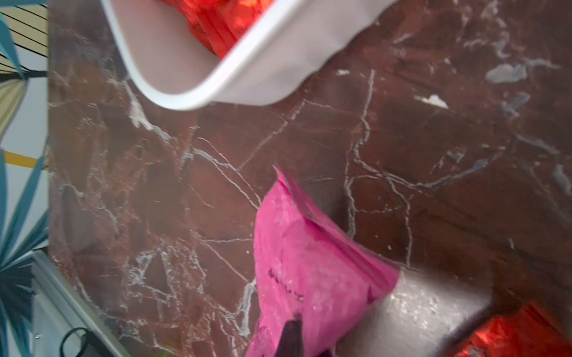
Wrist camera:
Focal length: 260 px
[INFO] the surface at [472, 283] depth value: 4.4 in
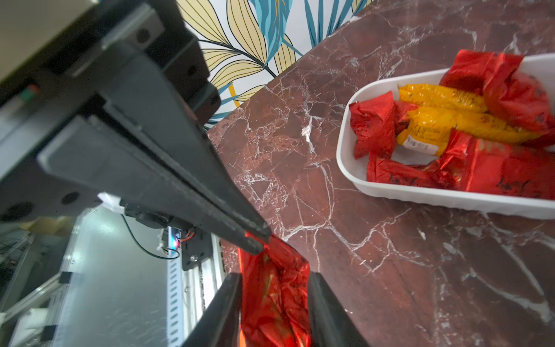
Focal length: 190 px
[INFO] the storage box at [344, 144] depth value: 11.3 in
